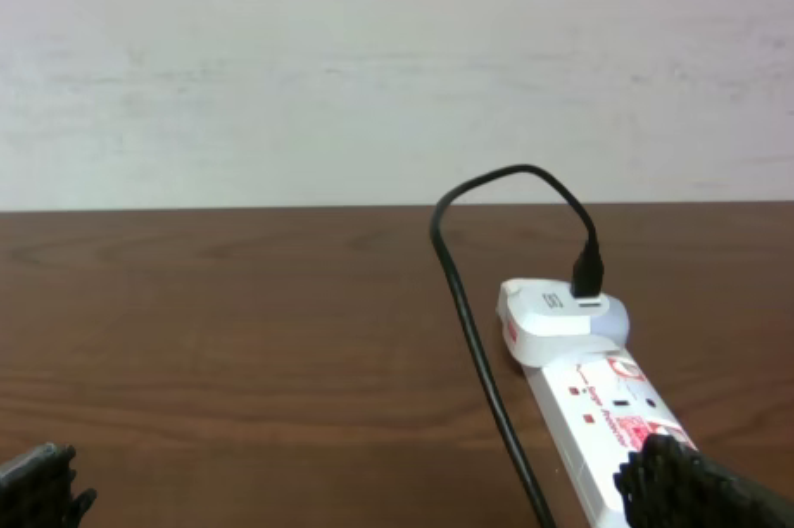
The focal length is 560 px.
[request] A scan reads the image's pixels row by row starting from the top. Which does it reach first, the socket at column 594, row 430 or the adapter at column 560, row 313?
[A] the socket
[B] the adapter
[reply] [B] the adapter
[request] As the camera sees it, are both 'the gripper isn't left of the socket at column 594, row 430' and 'the socket at column 594, row 430 isn't right of the gripper' true?
[A] no
[B] yes
[reply] [A] no
[request] If you cropped rows off the bottom of the photo one at a time, which of the socket at column 594, row 430 or the adapter at column 560, row 313 would disappear first?
[A] the adapter
[B] the socket
[reply] [B] the socket
